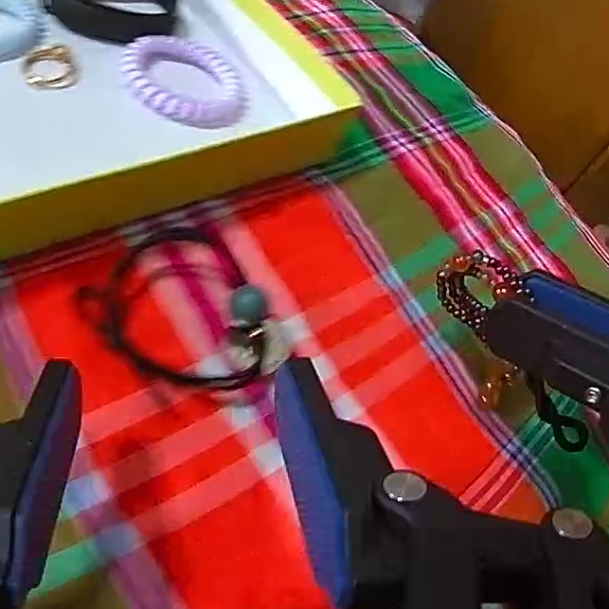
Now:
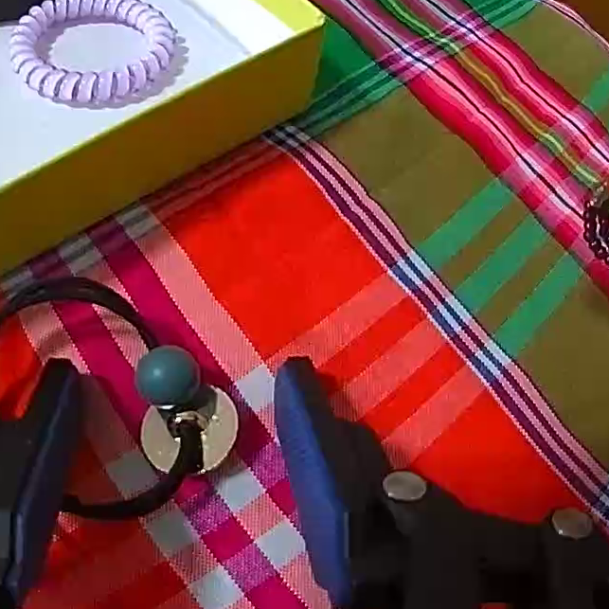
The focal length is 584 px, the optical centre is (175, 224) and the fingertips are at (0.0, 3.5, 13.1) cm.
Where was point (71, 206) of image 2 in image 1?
[176, 189]
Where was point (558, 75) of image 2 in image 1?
[496, 175]
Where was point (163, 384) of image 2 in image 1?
[247, 309]
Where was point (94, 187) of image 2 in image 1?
[193, 180]
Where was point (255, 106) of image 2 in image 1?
[301, 152]
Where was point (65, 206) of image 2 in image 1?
[172, 189]
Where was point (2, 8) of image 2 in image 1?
[111, 30]
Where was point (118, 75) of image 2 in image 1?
[207, 106]
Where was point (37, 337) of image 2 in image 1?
[149, 268]
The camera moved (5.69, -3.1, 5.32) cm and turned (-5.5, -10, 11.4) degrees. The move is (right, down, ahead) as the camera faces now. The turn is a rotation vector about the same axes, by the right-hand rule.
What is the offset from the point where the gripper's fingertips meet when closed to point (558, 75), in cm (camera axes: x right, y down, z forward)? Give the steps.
Same point in image 1: (496, 175)
Lens distortion: too large to triangulate
Depth: about 18.6 cm
Right of the camera: about 14.9 cm
Down from the camera: about -5.8 cm
Offset = (right, down, depth) - fingertips = (14.9, -5.8, 18.6) - (0.0, 3.5, 13.1) = (14.9, -9.3, 5.5) cm
If I closed now, would that point be between the fingertips? no
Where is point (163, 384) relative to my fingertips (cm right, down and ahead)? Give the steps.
Same point in image 1: (247, 309)
Lens distortion: small
Without the rotation = (247, 309) rotated by (5.5, 10, -11.4) degrees = (363, 228)
Parallax in x = 363 - 163 = 200 px
Pixels from centre = 363 - 175 = 188 px
Depth = (focal length * move right - pixels from centre * move ahead) / parallax = (584 * 5.69 - 188 * 5.32) / 200 = (3322.96 - 1000.16) / 200 = 2322.8 / 200 = 11.6 cm
Right of the camera = (x - centre x) * depth / focal length = (163 - 175) * 11.6 / 584 = -0.2 cm
Down from the camera = (y - centre y) * depth / focal length = (384 - 224) * 11.6 / 584 = 3.2 cm
Offset = (right, down, depth) - fingertips = (-0.2, 3.2, 11.6) - (0.0, 3.5, 13.1) = (-0.2, -0.3, -1.5) cm
If I closed now, would that point be between the fingertips? yes
